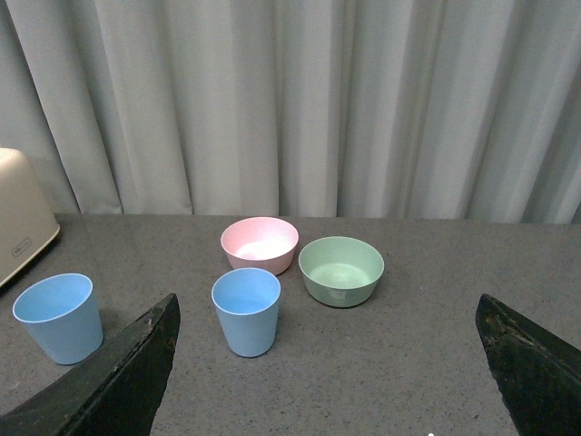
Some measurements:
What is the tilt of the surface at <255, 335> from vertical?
9°
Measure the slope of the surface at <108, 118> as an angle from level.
89°
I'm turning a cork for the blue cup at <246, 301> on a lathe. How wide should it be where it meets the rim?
7.2 cm
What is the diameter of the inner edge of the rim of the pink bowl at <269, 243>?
11.4 cm
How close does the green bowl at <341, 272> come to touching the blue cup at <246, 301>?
5.7 cm
